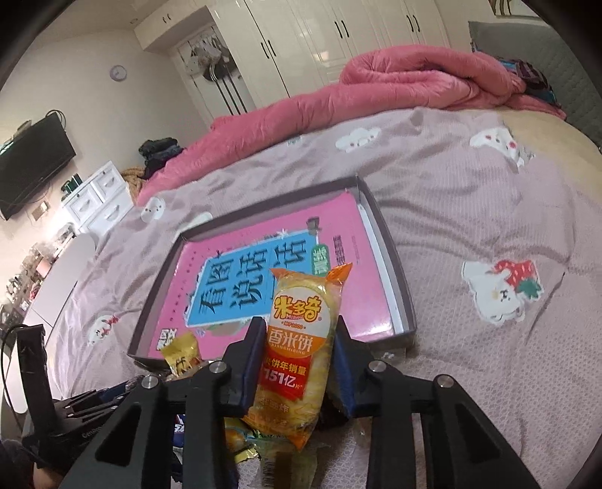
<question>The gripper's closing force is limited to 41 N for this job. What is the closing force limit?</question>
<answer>41 N</answer>
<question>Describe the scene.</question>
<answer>A black gripper holds a wrapped snack above a bed with a pale patterned cover. Behind the snack, a shallow grey box with a pink and blue Chinese-text cover lies on the bed. White cabinets and a wall-mounted screen are in the background.</answer>
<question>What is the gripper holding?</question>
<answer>An orange and clear snack packet</answer>
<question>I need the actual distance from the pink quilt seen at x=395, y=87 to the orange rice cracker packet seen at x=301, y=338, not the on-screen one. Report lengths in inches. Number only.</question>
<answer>30.2</answer>
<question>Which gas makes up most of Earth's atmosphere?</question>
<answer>Nitrogen</answer>
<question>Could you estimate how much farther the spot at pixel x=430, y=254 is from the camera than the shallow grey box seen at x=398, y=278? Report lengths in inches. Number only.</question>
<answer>1.1</answer>
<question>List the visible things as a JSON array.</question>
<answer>["gripper", "snack packet", "shallow box", "bed", "pink quilt", "television", "white cabinets", "white drawers", "wall clock"]</answer>
